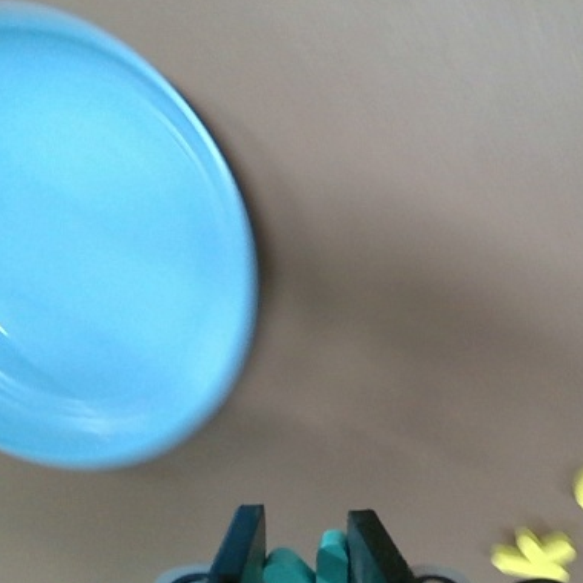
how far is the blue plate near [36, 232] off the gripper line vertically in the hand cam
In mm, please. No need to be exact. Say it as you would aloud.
Up ninety millimetres.
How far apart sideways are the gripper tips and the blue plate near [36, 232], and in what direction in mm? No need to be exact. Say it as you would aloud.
Left one hundred thirty-three millimetres.
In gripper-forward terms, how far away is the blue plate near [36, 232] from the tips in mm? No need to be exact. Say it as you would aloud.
One hundred fifteen millimetres.
